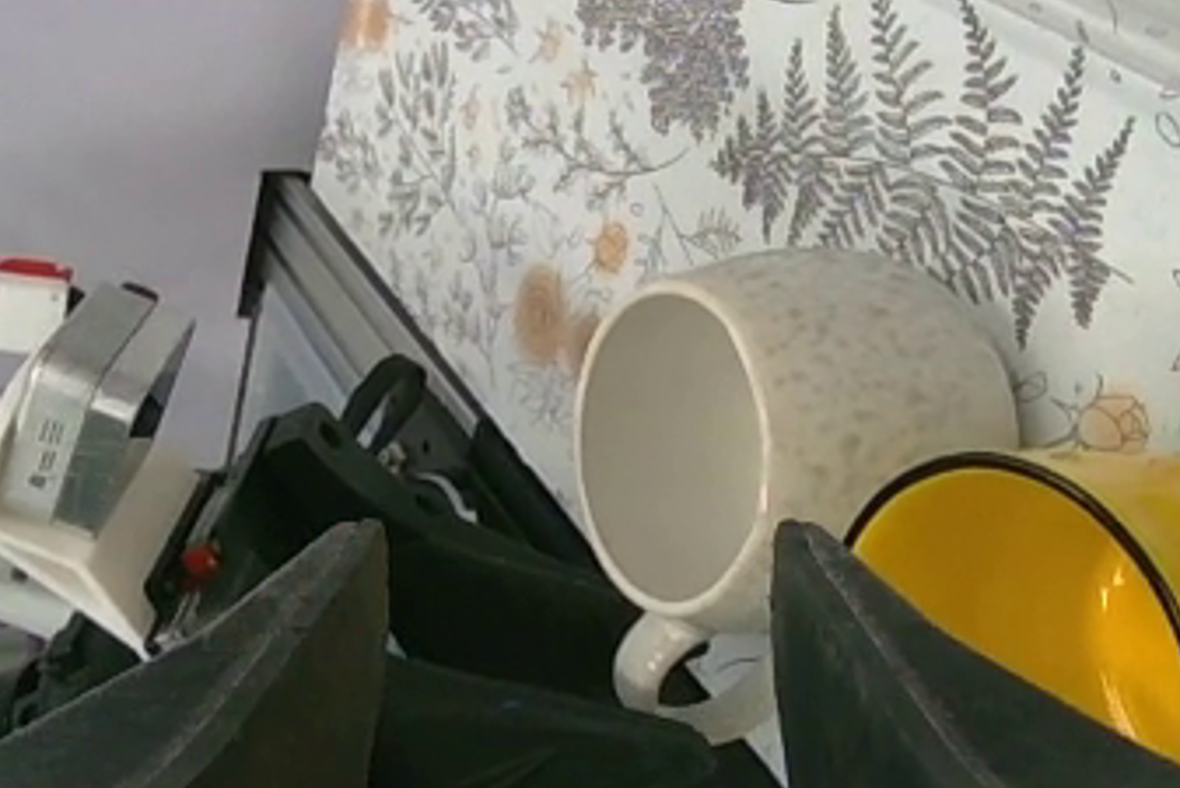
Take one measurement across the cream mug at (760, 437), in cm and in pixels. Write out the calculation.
Physical span ~ 10.3 cm
Opposite edges: (621, 590), (911, 272)
Apparent span = sqrt((911 - 621)**2 + (590 - 272)**2) = 430 px
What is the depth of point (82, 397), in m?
0.277
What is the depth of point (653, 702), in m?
0.345
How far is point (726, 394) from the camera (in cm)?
37.1
